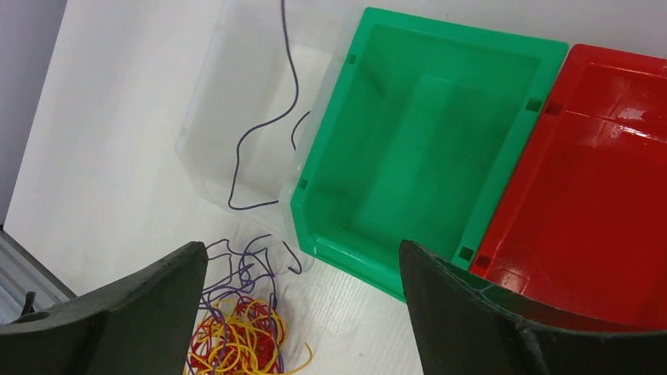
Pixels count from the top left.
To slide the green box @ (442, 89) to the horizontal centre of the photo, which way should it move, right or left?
left
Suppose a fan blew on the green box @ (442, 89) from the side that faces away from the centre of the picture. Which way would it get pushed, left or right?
left
